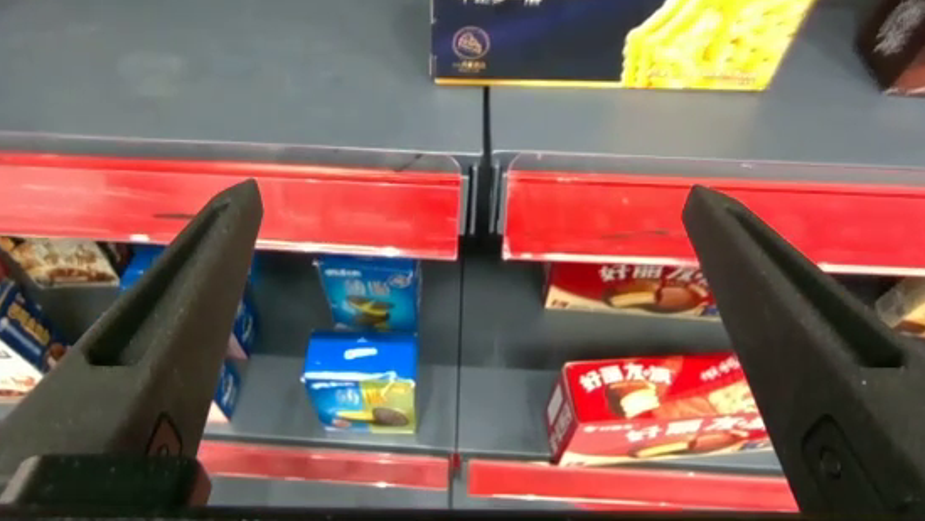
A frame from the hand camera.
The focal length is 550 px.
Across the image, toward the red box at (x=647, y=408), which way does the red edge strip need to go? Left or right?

Right

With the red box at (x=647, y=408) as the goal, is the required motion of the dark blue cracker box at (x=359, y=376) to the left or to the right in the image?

Right

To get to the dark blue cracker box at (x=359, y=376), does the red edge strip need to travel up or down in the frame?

Up

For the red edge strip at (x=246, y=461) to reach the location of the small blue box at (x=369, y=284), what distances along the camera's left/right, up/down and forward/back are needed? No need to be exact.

13 cm to the right, 18 cm up, 1 cm back

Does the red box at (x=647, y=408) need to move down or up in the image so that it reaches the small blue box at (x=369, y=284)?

Up

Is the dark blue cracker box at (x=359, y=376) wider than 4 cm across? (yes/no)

Yes

